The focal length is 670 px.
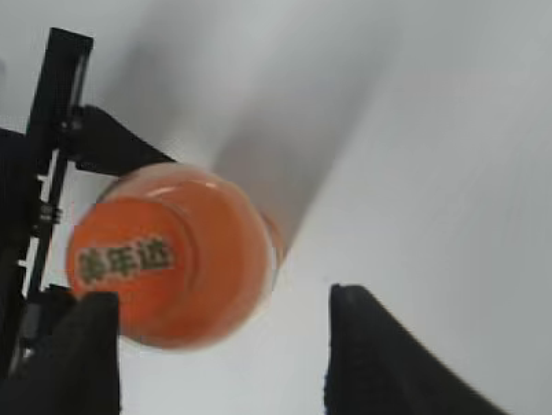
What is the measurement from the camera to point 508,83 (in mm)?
386

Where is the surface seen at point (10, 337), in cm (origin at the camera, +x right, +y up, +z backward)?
(-10.7, -5.2, -26.7)

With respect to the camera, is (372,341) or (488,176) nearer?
(372,341)

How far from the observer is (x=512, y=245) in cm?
38.3

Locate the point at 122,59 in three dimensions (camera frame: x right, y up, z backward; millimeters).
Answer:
(-92, 89, -400)

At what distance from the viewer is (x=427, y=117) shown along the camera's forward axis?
1.274 feet

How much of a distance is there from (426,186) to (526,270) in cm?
7.0

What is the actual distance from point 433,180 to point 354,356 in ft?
0.984

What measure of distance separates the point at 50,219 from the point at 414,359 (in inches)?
7.54

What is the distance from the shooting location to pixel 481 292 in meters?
0.383

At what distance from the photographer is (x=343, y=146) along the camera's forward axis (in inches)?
15.37

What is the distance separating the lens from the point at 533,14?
387 millimetres

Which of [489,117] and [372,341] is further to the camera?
[489,117]

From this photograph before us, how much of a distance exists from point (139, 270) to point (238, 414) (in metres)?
0.262

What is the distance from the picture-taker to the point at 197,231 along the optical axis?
175 millimetres

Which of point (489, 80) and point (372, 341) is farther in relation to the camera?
point (489, 80)

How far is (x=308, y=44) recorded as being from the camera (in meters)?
0.393

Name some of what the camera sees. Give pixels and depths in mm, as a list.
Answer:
- cap [140, 259]: 149 mm
